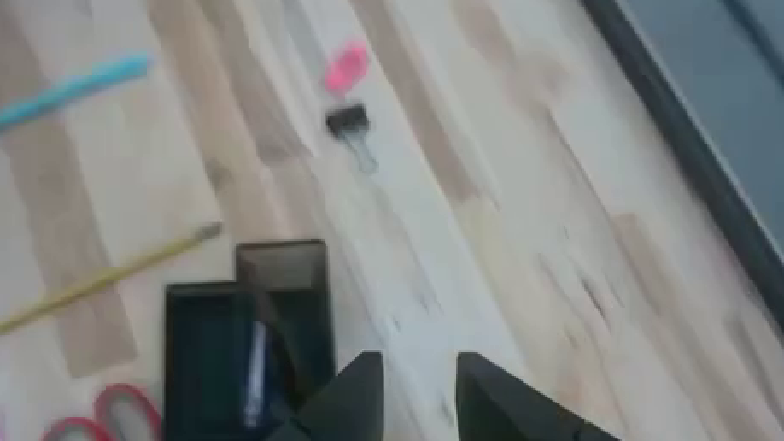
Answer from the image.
(1) If the camera were level and pointing due south, would the scissors be toward the west or east?
Solution: East.
(2) If someone accidentally deleted half the image and the scissors survived, which half went, right or left?
Solution: Right.
